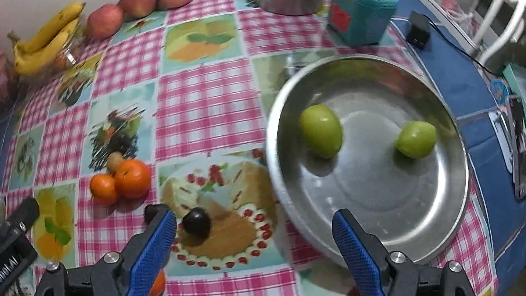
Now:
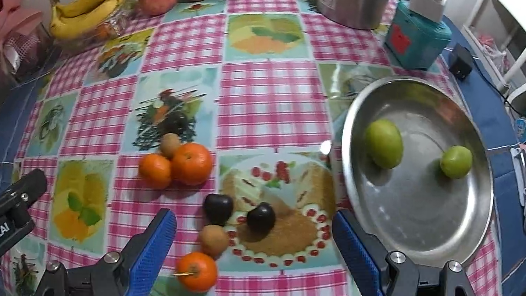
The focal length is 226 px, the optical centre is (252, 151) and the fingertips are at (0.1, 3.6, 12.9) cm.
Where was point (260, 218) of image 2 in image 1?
[193, 223]
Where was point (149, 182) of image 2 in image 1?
[102, 200]
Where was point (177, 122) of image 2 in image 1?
[118, 142]
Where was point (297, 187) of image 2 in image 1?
[231, 188]
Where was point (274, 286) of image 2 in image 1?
[220, 288]
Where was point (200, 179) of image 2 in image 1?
[140, 192]
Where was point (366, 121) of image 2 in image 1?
[299, 110]
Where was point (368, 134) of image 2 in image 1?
[301, 123]
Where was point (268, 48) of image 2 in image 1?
[203, 53]
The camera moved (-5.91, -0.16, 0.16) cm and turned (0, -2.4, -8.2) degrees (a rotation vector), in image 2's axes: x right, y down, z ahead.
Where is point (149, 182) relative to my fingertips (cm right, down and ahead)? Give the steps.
Same point in image 1: (102, 200)
Lens distortion: too large to triangulate
Depth ≈ 19.8 cm
Right of the camera ≈ -9.8 cm
Down from the camera ≈ 3.0 cm
Offset = (right, down, depth) - fingertips = (-9.8, 3.0, 19.8) - (0.1, 3.6, 12.9) = (-9.9, -0.6, 6.9) cm
Between the fingers? no
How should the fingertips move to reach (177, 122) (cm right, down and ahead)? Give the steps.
Same point in image 1: (118, 142)
Lens distortion: too large to triangulate
Depth ≈ 22.8 cm
Right of the camera ≈ -7.9 cm
Down from the camera ≈ -3.0 cm
Offset = (right, down, depth) - fingertips = (-7.9, -3.0, 22.8) - (0.1, 3.6, 12.9) = (-8.0, -6.6, 9.9) cm
Between the fingers? no
